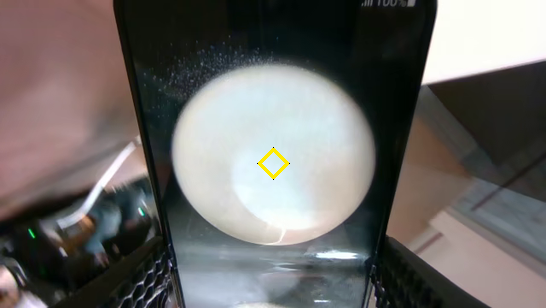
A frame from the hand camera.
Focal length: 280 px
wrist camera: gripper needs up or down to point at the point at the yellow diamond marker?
Up.
